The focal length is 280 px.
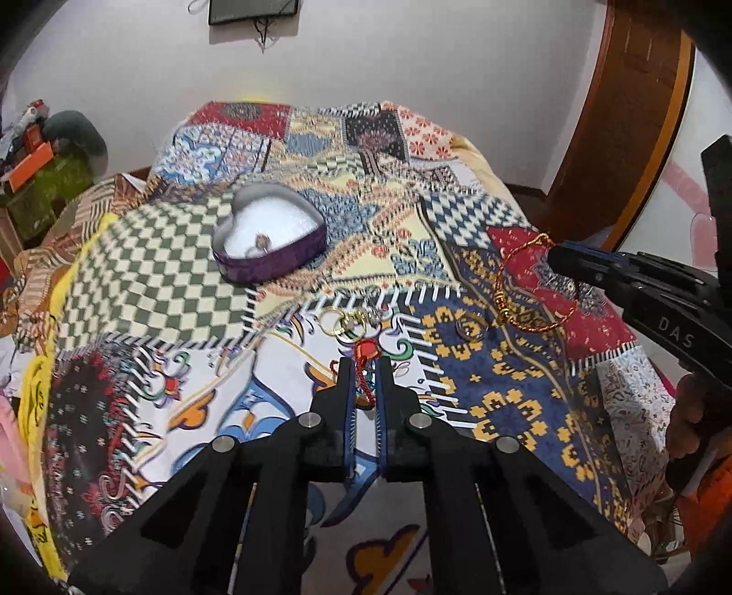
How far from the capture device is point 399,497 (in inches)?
3.74

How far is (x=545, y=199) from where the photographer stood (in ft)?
5.981

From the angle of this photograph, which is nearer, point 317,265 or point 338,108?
point 317,265

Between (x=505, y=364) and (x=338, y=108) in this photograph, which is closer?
(x=505, y=364)

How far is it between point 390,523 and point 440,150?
0.708 metres

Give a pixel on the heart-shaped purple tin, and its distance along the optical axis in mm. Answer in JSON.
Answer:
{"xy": [270, 238], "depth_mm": 227}

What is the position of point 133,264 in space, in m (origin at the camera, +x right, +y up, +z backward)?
(-0.228, 0.030, -0.204)

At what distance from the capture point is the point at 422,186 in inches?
15.64

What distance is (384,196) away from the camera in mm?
295

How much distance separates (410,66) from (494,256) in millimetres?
1368

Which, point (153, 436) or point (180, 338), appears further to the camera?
point (180, 338)

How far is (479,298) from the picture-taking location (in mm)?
206

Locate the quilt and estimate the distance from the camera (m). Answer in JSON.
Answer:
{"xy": [160, 256], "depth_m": 0.220}

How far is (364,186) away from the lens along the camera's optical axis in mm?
336

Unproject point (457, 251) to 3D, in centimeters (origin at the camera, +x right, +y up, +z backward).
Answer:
(8.9, 4.3, -26.5)

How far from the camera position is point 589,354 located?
20.1 centimetres

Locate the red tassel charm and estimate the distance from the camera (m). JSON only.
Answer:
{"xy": [365, 355], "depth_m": 0.161}

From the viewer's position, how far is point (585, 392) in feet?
0.590

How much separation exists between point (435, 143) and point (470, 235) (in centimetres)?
44.4

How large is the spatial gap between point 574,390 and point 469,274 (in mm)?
143

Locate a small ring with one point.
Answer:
(469,329)
